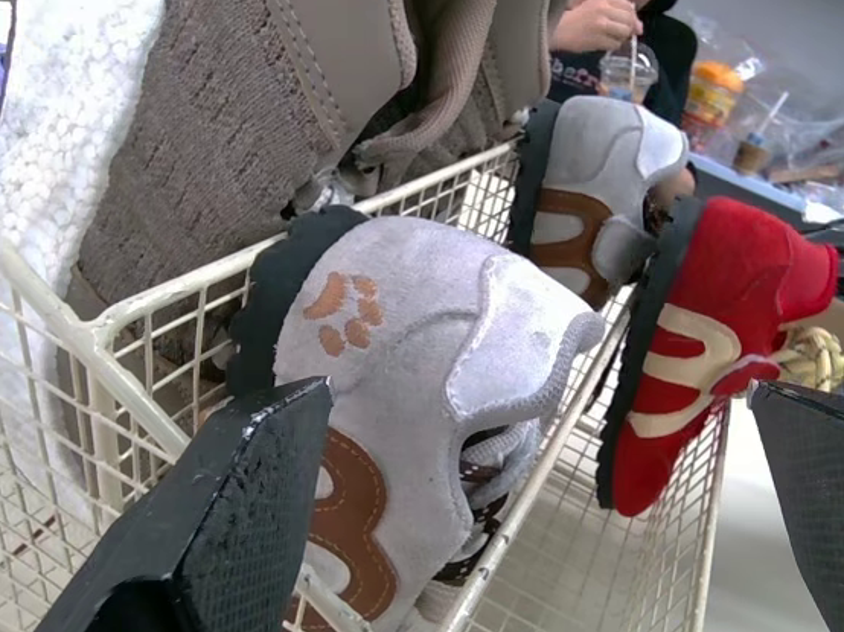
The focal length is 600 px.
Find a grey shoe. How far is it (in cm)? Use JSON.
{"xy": [409, 381], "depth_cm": 11.6}
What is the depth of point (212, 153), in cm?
12.6
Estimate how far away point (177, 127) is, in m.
0.123
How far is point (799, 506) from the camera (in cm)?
8.7
